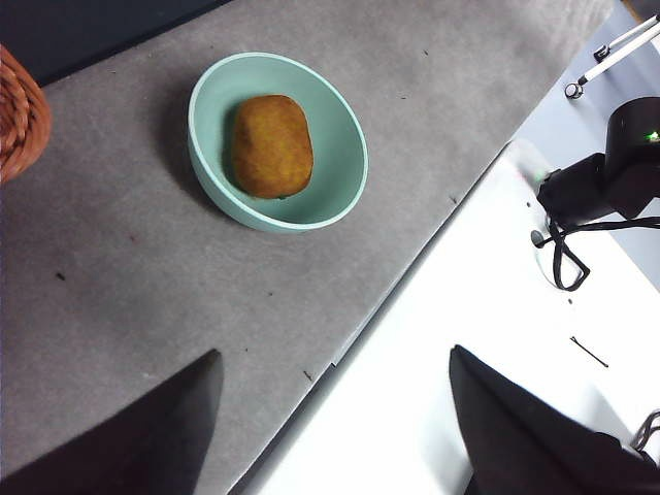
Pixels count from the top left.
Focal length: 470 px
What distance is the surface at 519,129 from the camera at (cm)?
52.3 cm
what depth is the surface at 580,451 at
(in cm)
7.4 cm
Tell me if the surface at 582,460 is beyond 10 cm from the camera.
No
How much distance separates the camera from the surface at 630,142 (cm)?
37.7 cm
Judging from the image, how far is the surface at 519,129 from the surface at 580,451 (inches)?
19.9 in
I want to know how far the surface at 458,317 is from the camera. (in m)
0.394 m
